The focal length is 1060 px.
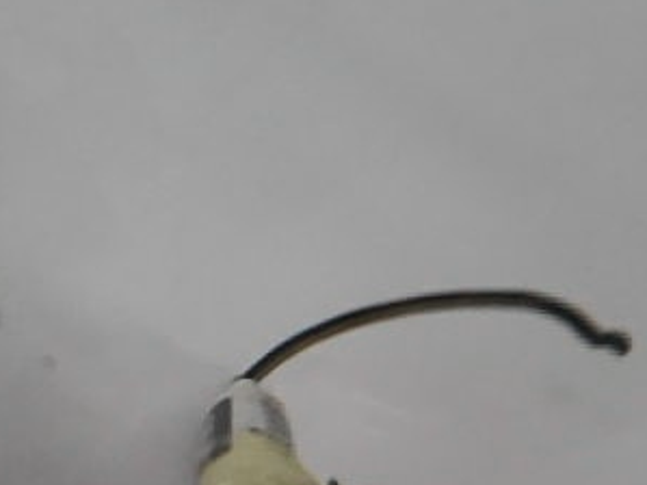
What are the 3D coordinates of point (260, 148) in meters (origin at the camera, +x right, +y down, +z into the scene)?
(-0.012, -0.018, 0.203)

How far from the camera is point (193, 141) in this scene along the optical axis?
0.207 m

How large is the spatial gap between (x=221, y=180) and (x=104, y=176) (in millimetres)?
25

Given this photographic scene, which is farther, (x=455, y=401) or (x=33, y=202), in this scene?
(x=33, y=202)

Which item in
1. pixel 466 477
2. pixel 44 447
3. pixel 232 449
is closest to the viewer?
pixel 232 449

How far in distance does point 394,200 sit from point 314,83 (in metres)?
0.027

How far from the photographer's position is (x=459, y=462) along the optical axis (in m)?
0.189

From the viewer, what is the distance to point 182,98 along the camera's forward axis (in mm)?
208

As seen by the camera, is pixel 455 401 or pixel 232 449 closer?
pixel 232 449

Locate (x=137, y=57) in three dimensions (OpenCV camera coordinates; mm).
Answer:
(-37, -37, 211)

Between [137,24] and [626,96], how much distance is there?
0.309 ft

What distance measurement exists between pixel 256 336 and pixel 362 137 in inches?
1.67

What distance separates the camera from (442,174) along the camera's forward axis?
194 mm

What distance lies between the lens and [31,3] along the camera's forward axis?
219mm

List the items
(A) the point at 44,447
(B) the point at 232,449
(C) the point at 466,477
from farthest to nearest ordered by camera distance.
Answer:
1. (A) the point at 44,447
2. (C) the point at 466,477
3. (B) the point at 232,449

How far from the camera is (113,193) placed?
0.210 m

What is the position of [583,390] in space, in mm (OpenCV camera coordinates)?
(45, 26, 185)

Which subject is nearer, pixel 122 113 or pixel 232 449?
pixel 232 449

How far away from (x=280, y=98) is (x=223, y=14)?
0.068 ft

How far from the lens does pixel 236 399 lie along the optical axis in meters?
0.194

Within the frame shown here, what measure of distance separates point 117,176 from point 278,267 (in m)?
0.038

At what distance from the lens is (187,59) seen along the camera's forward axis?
0.684 ft

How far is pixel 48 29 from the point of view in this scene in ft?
0.712
